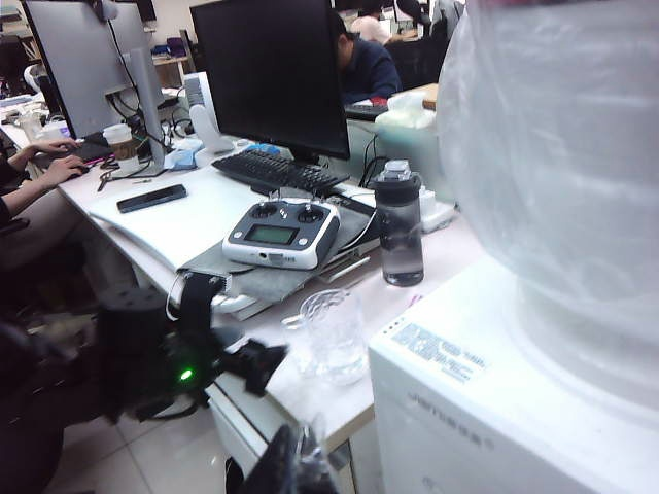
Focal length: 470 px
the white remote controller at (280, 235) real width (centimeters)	16.8
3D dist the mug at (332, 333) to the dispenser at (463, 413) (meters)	0.402
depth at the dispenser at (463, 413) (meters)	0.287
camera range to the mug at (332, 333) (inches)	26.7
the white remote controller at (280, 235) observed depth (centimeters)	75.6
